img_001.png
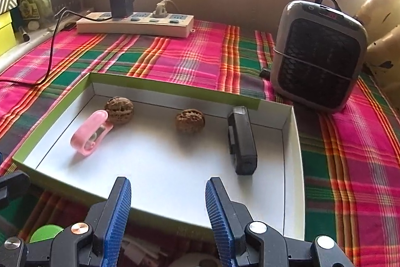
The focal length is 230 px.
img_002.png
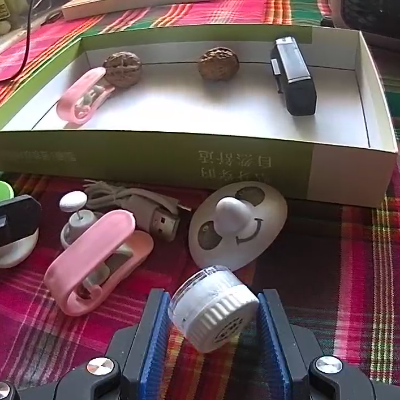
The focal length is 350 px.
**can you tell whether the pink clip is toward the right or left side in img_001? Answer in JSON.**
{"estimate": "left"}

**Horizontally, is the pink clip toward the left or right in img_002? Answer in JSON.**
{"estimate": "left"}

